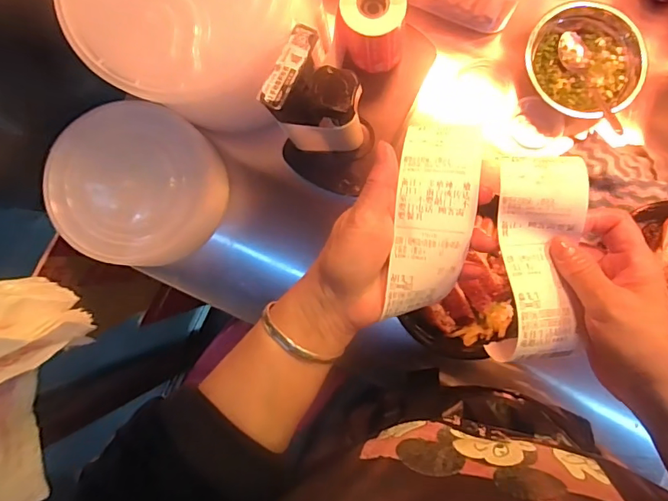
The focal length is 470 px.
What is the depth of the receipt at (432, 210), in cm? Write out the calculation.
Edges: (445, 125), (424, 307)
Real size ~ 12.7 cm
Size in the image = sqrt((445 - 424)**2 + (307 - 125)**2) = 183 px
Depth = focal length * real size / size in the image = 470 * 12.7 / 183 = 32.6 cm
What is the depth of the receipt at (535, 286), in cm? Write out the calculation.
Edges: (545, 157), (532, 356)
Real size ~ 12.8 cm
Size in the image = sqrt((545 - 532)**2 + (356 - 157)**2) = 199 px
Depth = focal length * real size / size in the image = 470 * 12.8 / 199 = 30.2 cm
